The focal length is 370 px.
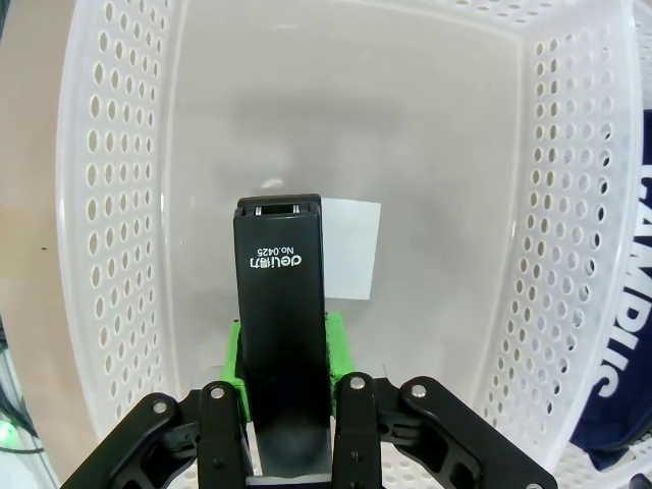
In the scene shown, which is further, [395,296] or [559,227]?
[395,296]

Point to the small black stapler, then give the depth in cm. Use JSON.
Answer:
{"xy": [280, 306], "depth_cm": 11.3}

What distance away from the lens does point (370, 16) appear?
15.4cm

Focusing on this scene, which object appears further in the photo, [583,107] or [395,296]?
[395,296]

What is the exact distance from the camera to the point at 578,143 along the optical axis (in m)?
0.137

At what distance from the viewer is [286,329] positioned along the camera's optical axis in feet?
0.373

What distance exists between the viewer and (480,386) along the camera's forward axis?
0.205m

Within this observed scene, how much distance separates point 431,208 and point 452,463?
0.124m

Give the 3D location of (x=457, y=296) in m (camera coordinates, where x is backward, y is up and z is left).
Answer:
(-0.192, -0.025, -0.072)

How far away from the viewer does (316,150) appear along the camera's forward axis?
168 millimetres

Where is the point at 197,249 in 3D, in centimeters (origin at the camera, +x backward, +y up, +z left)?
(-17.3, 0.1, 6.3)

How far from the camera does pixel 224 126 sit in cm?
16.1

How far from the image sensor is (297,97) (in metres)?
0.161

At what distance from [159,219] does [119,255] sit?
39 millimetres

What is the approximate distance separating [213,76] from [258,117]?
0.030m

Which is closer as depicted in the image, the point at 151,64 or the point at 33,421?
the point at 151,64

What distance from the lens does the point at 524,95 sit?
168 millimetres

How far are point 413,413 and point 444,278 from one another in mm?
104
